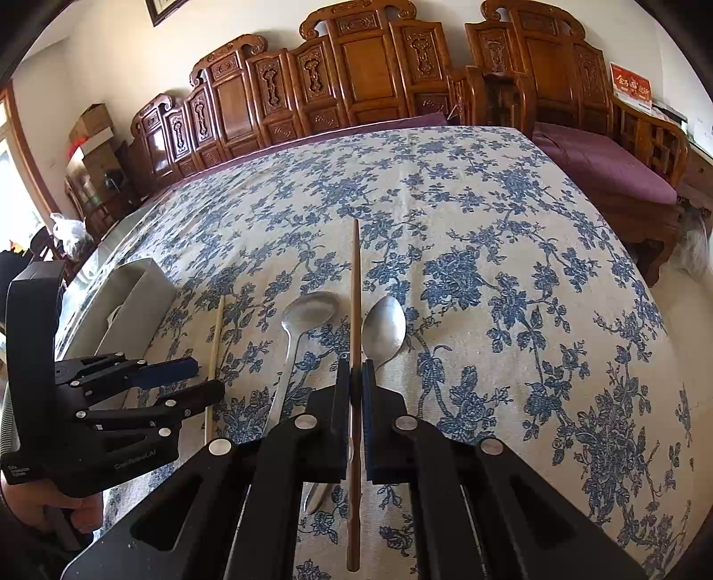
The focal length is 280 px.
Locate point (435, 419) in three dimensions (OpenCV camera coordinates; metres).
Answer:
(0.045, 0.067, 0.140)

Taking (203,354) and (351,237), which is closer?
(203,354)

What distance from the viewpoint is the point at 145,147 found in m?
1.266

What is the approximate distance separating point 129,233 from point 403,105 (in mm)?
1116

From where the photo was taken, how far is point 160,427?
113 mm

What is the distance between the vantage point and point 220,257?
31.1 centimetres

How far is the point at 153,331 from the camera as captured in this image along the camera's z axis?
0.802 feet

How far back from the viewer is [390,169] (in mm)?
363

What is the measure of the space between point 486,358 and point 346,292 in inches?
4.66

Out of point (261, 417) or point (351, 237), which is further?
point (351, 237)

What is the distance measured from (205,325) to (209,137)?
58.90 inches

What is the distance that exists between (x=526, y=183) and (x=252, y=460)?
1.247ft

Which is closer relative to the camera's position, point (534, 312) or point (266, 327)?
point (534, 312)

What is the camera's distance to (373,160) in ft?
1.306

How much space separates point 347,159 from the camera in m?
0.426

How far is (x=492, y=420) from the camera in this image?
0.427ft

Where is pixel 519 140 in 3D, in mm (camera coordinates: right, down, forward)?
(308, -300, 381)
